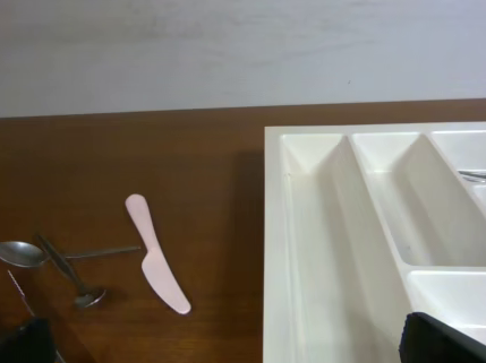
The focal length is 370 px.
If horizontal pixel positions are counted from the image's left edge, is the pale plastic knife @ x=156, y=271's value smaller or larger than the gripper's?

smaller

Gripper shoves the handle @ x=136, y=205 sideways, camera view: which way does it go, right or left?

left

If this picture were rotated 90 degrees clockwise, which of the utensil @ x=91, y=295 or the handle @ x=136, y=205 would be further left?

the utensil

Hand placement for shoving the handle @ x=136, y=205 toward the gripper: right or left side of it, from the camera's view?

left

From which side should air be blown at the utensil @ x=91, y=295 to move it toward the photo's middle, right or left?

left

